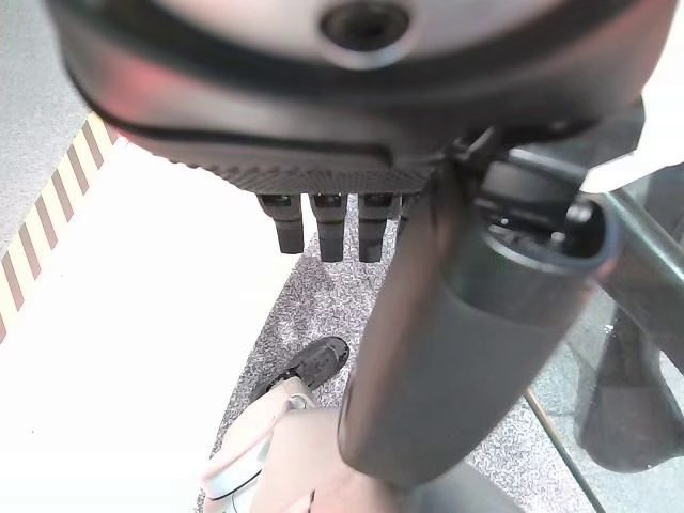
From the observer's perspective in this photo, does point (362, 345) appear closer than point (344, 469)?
Yes

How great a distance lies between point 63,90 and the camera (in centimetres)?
63.0

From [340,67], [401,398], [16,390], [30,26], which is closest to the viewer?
[340,67]

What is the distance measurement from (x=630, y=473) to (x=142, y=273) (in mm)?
939

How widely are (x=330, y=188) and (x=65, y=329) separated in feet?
2.227

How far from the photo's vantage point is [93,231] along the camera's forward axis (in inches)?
22.71

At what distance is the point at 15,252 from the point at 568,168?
80.4 centimetres

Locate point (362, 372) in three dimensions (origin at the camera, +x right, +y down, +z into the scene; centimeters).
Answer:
(0.1, 2.5, 7.7)

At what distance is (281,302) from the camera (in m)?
0.592

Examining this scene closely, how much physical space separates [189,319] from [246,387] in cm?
15.7

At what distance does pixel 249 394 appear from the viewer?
1.813 ft

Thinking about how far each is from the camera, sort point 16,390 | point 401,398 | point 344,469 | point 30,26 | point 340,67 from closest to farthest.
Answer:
1. point 340,67
2. point 401,398
3. point 344,469
4. point 16,390
5. point 30,26

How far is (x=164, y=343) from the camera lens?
55.5cm

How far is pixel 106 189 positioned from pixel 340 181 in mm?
707

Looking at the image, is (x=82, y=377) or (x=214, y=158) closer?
(x=214, y=158)

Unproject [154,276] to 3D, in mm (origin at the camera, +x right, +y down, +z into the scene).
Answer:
(-361, 10, 574)

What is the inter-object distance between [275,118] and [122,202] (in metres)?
0.695

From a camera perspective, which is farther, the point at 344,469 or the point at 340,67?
the point at 344,469

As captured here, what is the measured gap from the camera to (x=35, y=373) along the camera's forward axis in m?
0.523

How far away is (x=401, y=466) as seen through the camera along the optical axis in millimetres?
87

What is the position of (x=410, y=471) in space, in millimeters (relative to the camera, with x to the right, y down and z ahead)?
(15, 55, 88)

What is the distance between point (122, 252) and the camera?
575 millimetres

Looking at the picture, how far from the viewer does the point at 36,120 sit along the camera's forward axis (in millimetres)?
609
